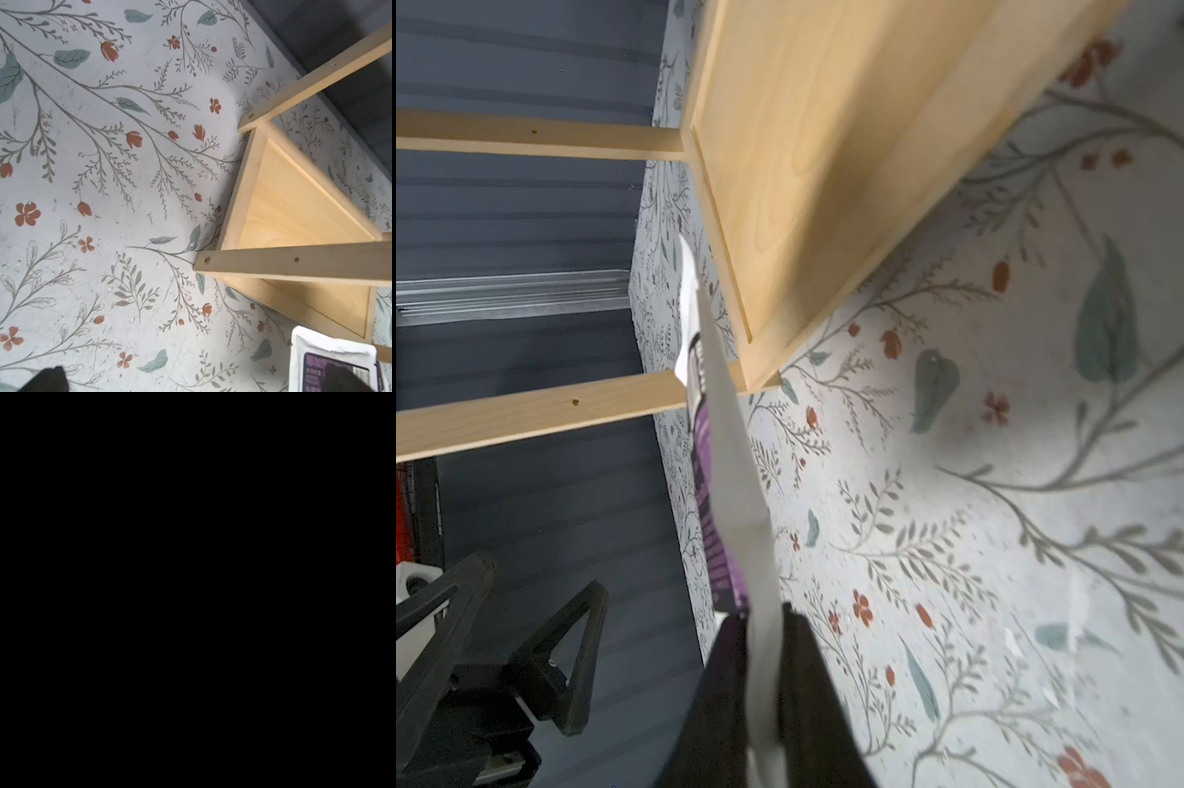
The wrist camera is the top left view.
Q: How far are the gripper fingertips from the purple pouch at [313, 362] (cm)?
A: Approx. 17.7 cm
